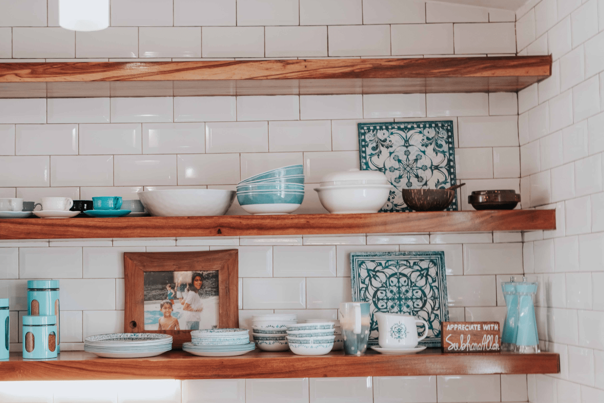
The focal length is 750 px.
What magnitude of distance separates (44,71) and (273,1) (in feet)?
2.80

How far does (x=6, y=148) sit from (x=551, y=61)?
5.87 feet

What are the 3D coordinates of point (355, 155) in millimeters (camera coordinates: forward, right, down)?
(2654, 181, -158)

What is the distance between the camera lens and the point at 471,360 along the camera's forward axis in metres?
2.32

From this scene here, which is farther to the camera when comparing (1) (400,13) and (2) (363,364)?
(1) (400,13)

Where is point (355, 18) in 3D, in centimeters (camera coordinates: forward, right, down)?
(269, 18, -63)

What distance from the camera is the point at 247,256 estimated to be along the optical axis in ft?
8.45

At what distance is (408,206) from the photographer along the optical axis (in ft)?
7.94

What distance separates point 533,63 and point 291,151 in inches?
31.6

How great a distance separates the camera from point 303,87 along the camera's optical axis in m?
2.48

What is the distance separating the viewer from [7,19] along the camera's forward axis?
253 cm

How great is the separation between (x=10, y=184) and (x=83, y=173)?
26 cm

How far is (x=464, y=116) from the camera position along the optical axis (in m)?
2.70

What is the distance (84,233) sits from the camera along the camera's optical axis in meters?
2.24

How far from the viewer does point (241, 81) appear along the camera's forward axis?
235cm

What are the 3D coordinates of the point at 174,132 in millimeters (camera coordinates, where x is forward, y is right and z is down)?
(2588, -440, -237)

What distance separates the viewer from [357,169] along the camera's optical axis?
2.65m

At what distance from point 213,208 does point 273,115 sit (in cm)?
47

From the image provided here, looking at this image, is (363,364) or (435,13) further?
(435,13)

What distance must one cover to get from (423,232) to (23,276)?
4.37ft
